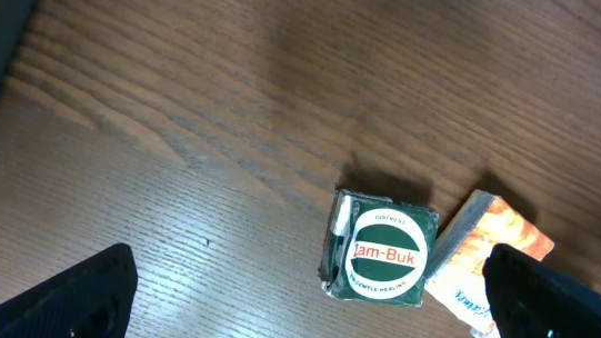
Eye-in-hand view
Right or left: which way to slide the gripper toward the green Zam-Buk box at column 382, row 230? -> right
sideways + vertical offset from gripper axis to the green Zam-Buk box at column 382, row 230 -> right: 4.6 cm / down: 7.1 cm
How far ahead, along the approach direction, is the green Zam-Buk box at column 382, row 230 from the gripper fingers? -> around 9.8 cm
